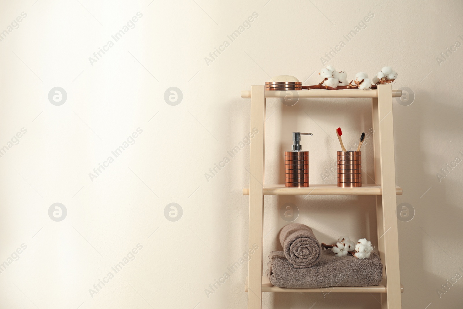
Distance of the wooden twig located at (347, 86) from the lens?
=> ~1.34 m
From end to end, how long is the bar of soap located at (284, 78)?
=> ~0.09 m
For a 0.04 m opening, is the copper ribbed cup located at (349, 169) narrow enough?
=> no
How much jaw opening does the soap dispenser located at (297, 163) require?
=> ~0.07 m
Can u tell how long the copper ribbed cup located at (349, 169) is
=> ~0.11 m
i need the depth for the soap dispenser located at (297, 163)
=> ~1.31 m
Say how far the folded gray towel located at (325, 272) is from the wooden shelf board located at (320, 190).
=> ~0.24 m
